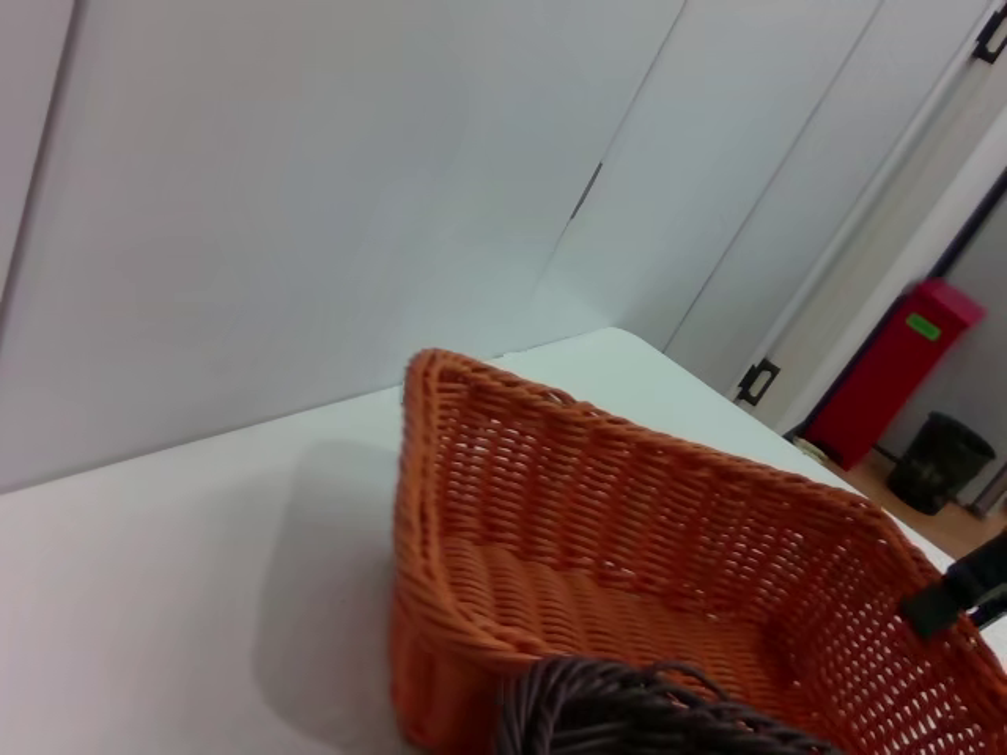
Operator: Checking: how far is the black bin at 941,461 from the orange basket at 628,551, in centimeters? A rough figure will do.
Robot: 289 cm
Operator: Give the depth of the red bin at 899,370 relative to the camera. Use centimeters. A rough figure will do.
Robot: 299 cm
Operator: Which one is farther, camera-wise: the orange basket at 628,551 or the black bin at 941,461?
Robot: the black bin
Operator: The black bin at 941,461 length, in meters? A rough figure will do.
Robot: 0.31 m
